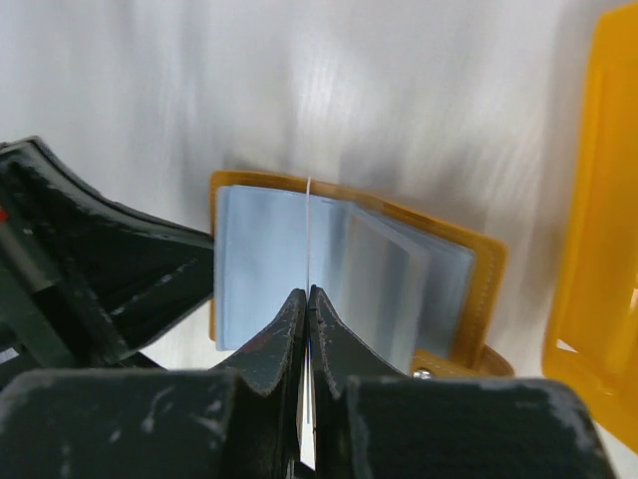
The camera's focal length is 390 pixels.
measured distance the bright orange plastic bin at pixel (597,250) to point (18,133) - 15.4 inches
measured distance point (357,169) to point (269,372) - 5.1 inches
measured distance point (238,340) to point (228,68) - 5.9 inches
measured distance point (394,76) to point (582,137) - 3.1 inches
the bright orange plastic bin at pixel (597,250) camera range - 4.8 inches
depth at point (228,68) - 8.0 inches
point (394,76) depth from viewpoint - 6.6 inches
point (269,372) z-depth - 2.9 inches
